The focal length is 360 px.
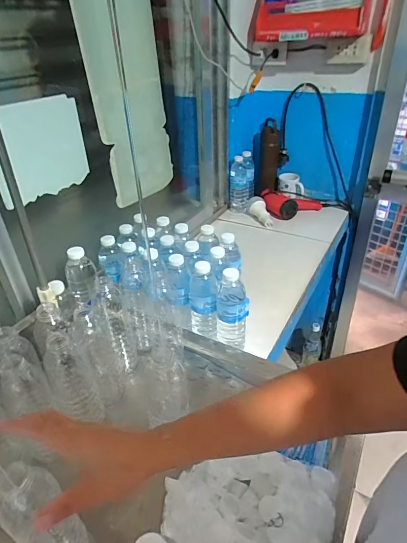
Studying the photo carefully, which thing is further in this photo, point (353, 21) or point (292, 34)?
point (292, 34)

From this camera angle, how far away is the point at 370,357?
0.38 metres

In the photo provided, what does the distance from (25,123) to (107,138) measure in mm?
198

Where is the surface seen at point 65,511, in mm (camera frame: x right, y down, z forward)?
(-122, 211, 313)

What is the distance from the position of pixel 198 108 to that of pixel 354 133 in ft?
1.82

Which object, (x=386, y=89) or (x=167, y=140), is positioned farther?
(x=386, y=89)

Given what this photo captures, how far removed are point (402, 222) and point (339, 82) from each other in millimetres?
1199

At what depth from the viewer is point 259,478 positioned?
1.657 ft

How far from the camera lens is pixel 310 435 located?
15.26 inches

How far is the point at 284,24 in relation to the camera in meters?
1.01

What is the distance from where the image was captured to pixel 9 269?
66.5 cm

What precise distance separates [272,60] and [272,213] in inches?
19.34

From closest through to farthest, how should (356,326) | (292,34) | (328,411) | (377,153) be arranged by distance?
(328,411), (292,34), (377,153), (356,326)

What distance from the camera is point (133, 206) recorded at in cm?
89.3

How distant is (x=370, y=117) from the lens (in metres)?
1.17

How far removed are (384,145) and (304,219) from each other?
0.37 metres

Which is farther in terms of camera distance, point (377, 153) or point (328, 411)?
point (377, 153)

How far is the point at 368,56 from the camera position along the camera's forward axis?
1056 mm

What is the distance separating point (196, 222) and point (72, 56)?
599mm

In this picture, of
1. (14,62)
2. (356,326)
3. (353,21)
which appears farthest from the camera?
(356,326)

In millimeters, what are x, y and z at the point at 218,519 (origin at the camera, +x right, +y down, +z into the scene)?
(19, 304, 436)

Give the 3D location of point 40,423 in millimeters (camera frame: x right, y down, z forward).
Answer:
(-165, 154, 360)

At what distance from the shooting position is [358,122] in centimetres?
119.9
